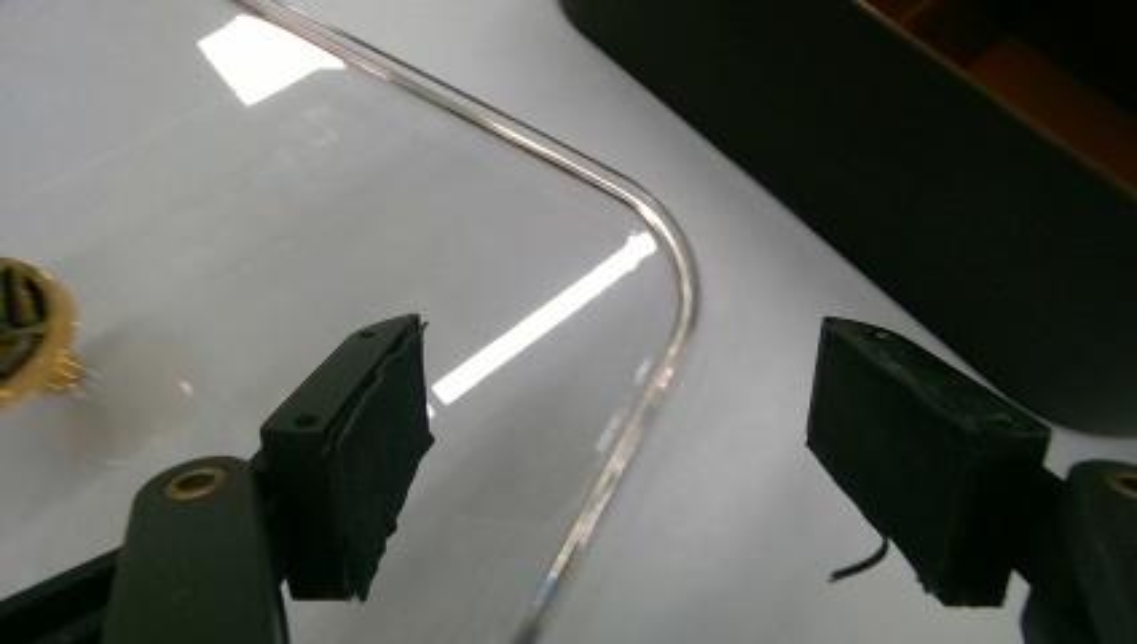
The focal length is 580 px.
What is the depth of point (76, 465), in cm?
13.8
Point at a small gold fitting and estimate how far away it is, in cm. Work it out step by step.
Location: (30, 328)
Edge pixels: (41, 272), (41, 390)
Apparent span = 390 - 272 = 118 px
Real span ≈ 2.3 cm
Depth = focal length * real span / apparent span = 580 * 2.3 / 118 = 11.3 cm
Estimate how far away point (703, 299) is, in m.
0.169
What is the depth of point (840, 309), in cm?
17.1
